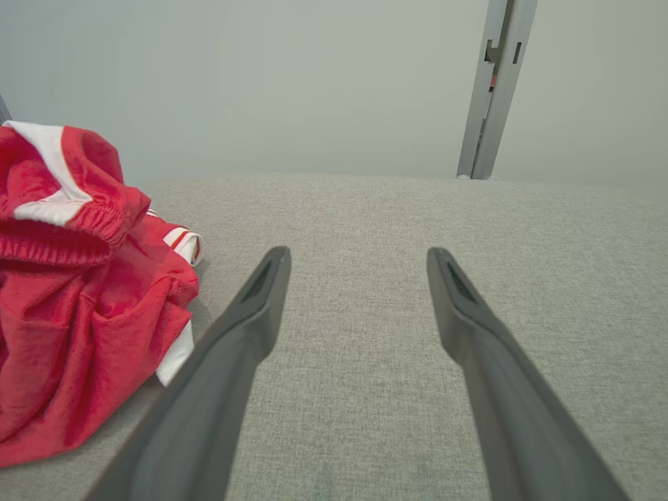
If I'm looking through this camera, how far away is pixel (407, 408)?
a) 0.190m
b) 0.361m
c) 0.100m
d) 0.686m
a)
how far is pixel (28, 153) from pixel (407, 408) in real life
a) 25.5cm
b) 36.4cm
a)
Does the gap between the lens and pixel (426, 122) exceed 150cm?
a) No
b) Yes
a)
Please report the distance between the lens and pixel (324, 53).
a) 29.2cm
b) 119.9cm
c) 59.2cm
c)
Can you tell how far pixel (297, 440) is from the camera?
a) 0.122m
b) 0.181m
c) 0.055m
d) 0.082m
b)
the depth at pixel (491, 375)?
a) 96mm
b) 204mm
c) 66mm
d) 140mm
c)
